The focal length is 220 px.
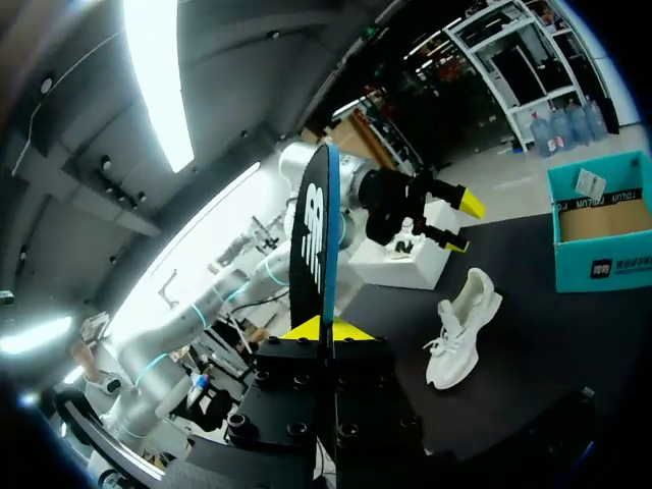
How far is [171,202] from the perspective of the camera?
12.726 ft

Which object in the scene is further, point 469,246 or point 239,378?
point 239,378

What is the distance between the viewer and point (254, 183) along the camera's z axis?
4.709 m

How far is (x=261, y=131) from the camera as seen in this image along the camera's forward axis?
15.664 feet

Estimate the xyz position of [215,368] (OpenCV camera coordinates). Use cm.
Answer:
(-129.3, 149.9, 194.1)

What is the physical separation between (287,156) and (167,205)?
4.913m

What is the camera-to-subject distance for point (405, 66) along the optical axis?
8.837 feet

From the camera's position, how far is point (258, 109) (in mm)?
3827

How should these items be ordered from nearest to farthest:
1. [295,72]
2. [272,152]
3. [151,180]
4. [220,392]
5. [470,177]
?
[220,392]
[470,177]
[151,180]
[295,72]
[272,152]

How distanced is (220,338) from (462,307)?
82.62 inches

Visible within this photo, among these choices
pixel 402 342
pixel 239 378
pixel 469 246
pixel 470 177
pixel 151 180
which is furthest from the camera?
pixel 151 180

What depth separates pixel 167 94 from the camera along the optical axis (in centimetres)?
93.0

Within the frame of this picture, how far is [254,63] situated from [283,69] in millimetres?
843

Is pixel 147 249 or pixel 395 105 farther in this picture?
pixel 147 249

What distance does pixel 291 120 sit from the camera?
4433mm

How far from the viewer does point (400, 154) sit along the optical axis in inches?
127.81

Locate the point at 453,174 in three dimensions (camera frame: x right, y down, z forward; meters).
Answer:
(1.956, -0.994, 2.797)

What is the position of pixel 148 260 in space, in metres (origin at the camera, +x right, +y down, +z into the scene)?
(-3.974, 0.465, 3.582)

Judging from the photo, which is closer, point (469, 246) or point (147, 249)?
point (469, 246)

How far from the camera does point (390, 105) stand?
3060 millimetres

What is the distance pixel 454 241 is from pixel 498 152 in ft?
10.360

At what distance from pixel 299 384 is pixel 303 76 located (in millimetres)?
4446

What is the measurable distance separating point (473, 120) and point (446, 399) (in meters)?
4.053
